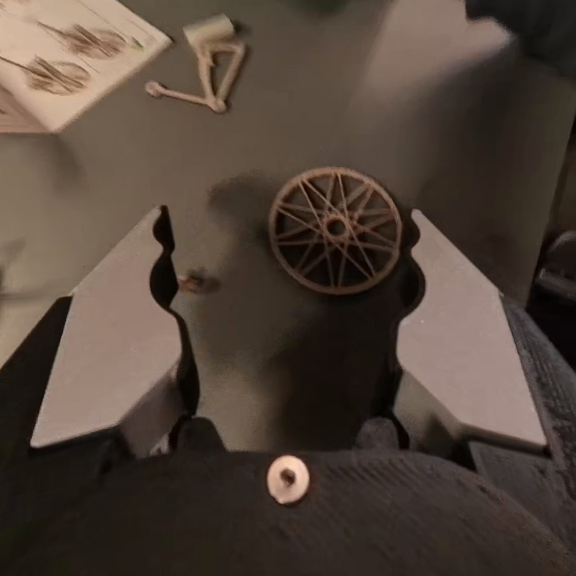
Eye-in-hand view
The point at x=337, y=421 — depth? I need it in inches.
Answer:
The depth is 6.1 inches.
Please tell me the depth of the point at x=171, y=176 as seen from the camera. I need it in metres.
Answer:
0.176 metres or so.
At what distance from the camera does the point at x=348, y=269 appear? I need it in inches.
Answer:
It's about 6.6 inches away.
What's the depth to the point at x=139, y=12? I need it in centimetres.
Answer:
Roughly 19.7 centimetres.
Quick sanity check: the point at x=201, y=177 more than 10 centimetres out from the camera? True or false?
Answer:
True.
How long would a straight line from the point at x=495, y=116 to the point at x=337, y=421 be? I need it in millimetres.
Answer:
It's about 186 millimetres.
